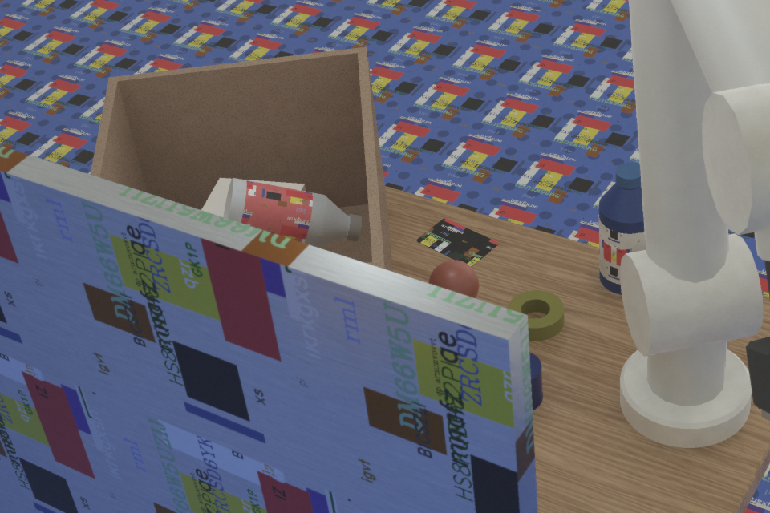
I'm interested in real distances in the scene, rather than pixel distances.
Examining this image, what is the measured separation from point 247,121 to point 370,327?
0.943m

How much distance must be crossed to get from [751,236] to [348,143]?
54.17 inches

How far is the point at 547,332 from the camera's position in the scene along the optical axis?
1.497 metres

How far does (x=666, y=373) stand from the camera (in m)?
1.343

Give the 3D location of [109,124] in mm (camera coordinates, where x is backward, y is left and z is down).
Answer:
(-1521, 303, -145)

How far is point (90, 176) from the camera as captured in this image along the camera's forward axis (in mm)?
816

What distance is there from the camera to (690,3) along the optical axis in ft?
3.380

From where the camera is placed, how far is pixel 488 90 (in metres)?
3.301

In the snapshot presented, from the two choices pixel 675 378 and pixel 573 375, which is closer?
pixel 675 378

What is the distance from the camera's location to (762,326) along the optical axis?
1.484 m

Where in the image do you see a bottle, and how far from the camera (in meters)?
(289, 213), 1.515 meters

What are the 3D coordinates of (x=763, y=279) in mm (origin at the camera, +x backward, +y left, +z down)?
(-2686, -736, 44)

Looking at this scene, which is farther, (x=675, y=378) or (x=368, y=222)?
(x=368, y=222)

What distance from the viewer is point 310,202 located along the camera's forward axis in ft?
5.006

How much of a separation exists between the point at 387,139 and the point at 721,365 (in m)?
1.907

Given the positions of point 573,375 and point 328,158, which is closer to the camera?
point 573,375

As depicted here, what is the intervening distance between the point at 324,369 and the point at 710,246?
59.2 cm

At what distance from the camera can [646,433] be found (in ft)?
4.501
